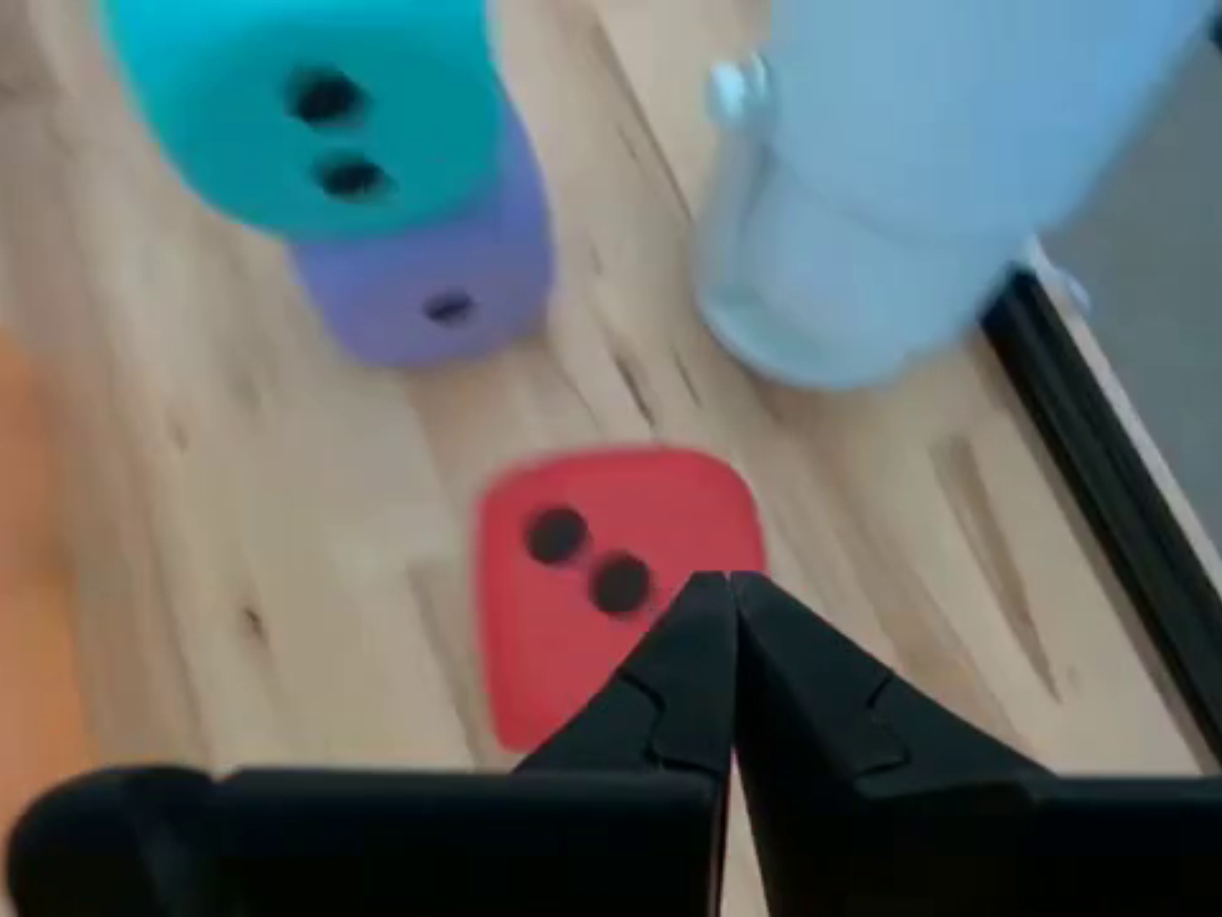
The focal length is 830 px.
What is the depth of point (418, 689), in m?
0.28
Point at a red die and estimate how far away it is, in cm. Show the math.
Location: (607, 523)
Opposite edges: (481, 642), (714, 459)
Span in pixels = √((714 − 481)² + (642 − 459)²) = 296 px
Real span ≈ 8.0 cm
Depth = focal length × real span / span in pixels = 830 × 8.0 / 296 = 22.4 cm
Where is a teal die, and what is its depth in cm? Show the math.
Location: (319, 100)
Opposite edges: (146, 119), (497, 119)
Span in pixels = 497 − 146 = 351 px
Real span ≈ 7.7 cm
Depth = focal length × real span / span in pixels = 830 × 7.7 / 351 = 18.2 cm
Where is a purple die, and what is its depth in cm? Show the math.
Location: (431, 291)
Opposite edges: (337, 336), (544, 202)
Span in pixels = √((544 − 337)² + (336 − 202)²) = 247 px
Real span ≈ 8.2 cm
Depth = focal length × real span / span in pixels = 830 × 8.2 / 247 = 27.6 cm
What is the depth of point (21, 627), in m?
0.27
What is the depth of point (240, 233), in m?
0.32
